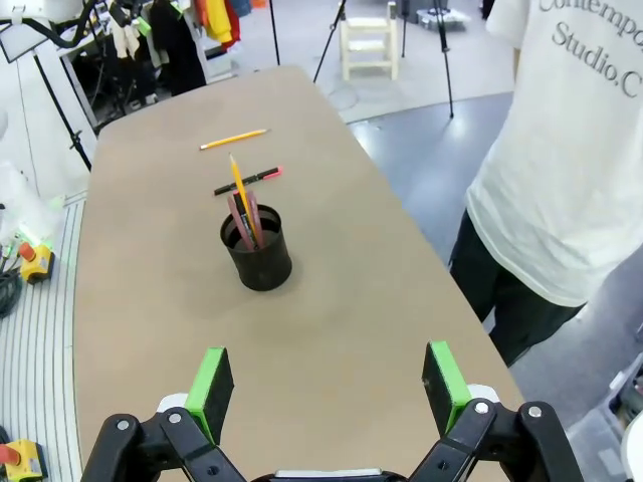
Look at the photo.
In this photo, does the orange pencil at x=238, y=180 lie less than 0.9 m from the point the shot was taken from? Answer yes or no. Yes.
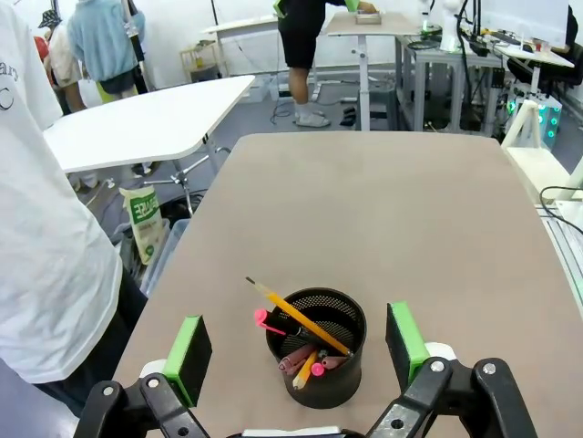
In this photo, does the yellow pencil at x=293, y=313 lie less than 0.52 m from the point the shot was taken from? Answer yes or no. Yes.
